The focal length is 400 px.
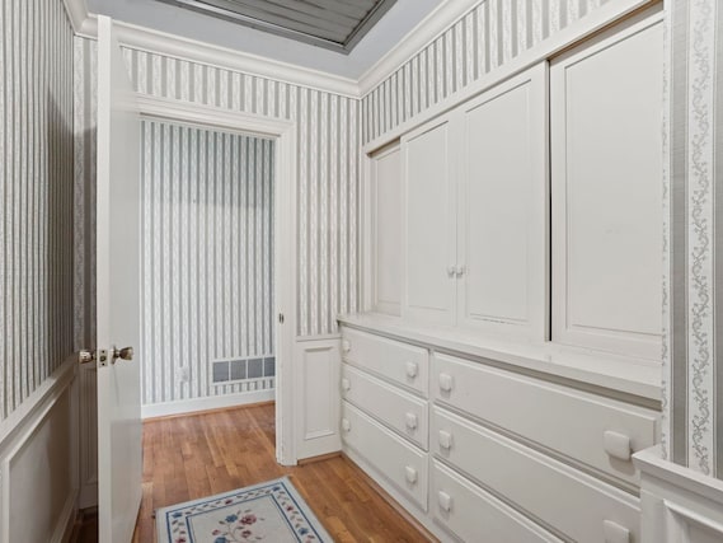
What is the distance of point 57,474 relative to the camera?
1700 mm

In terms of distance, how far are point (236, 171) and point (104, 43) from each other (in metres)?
2.29

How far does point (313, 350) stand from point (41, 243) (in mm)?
1555

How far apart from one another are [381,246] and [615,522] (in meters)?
1.87

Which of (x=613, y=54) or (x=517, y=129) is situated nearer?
(x=613, y=54)

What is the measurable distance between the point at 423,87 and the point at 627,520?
2.06 m

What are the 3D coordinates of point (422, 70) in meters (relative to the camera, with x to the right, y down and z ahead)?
(0.34, -1.11, 2.22)

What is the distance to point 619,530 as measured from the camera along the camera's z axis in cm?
105

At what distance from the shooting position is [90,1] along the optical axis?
6.49 ft

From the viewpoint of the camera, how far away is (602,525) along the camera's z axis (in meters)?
1.09

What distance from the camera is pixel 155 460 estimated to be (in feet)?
8.45

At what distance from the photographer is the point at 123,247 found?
65.2 inches

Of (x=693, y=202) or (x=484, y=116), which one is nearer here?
(x=693, y=202)

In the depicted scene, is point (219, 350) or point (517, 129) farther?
point (219, 350)

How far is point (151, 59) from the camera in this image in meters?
2.22

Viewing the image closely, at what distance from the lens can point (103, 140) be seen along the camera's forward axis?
4.58 ft

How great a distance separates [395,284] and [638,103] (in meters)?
1.54

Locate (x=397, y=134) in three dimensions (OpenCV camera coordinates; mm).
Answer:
(212, -823, 2402)

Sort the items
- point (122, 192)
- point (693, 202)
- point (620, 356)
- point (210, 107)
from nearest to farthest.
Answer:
point (693, 202)
point (620, 356)
point (122, 192)
point (210, 107)

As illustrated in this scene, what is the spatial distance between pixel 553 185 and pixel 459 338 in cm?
70

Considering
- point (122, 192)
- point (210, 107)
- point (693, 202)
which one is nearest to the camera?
point (693, 202)

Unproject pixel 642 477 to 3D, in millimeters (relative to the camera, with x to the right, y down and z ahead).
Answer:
(564, 414, 808)

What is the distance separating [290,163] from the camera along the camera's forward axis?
256 cm
